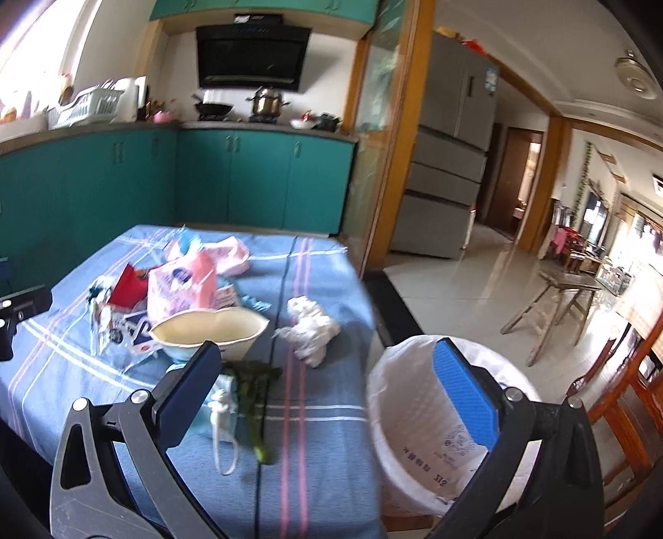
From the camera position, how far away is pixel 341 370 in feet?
0.871

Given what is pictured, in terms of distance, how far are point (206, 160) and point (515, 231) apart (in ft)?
16.115

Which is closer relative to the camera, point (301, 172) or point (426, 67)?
point (426, 67)

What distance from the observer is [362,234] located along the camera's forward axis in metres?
1.467

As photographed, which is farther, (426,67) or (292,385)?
(426,67)

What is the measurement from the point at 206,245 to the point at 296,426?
0.295m

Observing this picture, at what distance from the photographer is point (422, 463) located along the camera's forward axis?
13.12 inches

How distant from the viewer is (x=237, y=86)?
1668mm

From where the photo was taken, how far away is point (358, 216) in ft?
5.213

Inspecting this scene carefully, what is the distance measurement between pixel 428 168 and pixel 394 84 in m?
0.716

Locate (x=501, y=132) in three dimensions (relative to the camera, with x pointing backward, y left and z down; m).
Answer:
(-3.390, -3.191, -2.517)

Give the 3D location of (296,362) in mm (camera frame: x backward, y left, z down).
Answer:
(-268, 36, 104)

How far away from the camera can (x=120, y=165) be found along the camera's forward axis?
82.2cm

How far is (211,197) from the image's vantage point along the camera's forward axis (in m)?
1.668

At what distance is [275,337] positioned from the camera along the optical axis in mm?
299

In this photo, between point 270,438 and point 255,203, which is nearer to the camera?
point 270,438

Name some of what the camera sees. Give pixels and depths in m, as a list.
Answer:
- bin (414,435): 0.379 m
- smooth cream paper bowl (207,332): 0.180 m

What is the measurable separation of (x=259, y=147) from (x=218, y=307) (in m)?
1.652
